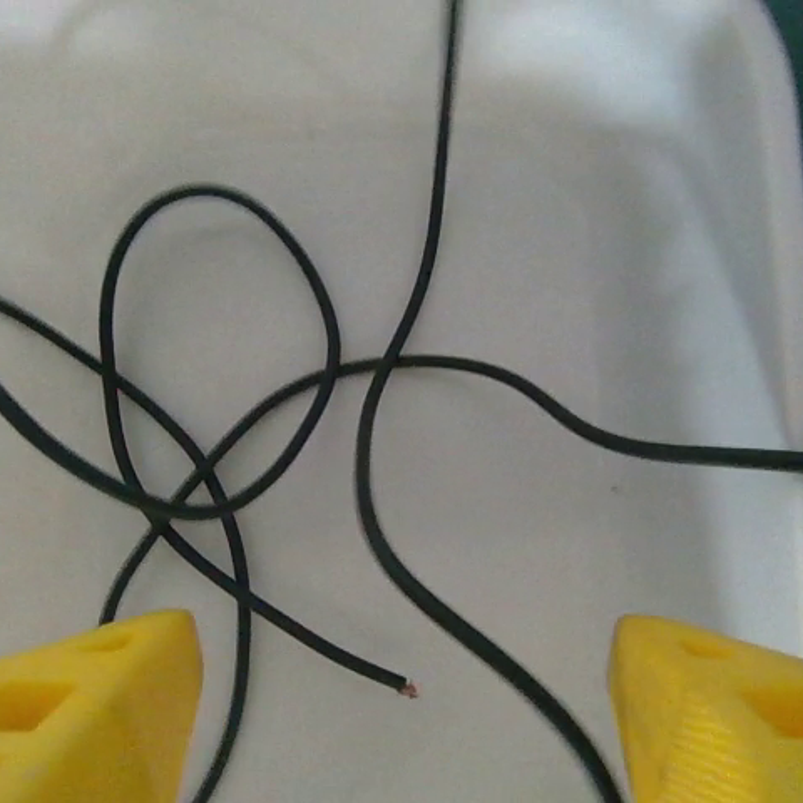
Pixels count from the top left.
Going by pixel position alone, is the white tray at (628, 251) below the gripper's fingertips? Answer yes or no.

no

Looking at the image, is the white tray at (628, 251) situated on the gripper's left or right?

right

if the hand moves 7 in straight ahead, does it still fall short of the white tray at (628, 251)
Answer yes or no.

no

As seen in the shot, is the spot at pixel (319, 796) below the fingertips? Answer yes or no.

yes

